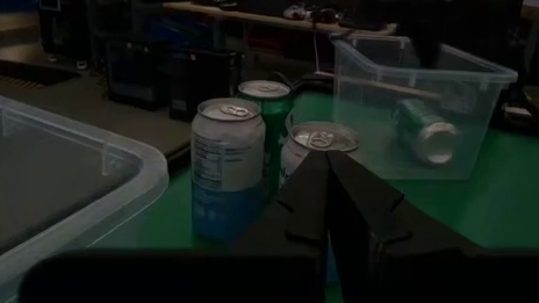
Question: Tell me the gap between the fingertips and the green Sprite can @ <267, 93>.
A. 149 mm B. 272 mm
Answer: B

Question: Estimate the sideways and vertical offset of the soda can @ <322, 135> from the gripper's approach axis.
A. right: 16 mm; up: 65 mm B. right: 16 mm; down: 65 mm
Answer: B

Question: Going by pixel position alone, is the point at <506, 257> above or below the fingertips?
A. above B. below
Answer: B

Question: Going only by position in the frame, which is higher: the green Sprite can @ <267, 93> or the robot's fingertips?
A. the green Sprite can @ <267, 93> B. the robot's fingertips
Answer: A

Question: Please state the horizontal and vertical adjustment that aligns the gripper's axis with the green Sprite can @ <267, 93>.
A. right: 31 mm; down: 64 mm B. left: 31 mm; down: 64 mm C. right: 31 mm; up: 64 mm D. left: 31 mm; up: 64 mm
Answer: B

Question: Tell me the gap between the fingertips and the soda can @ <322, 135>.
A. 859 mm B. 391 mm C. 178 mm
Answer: C

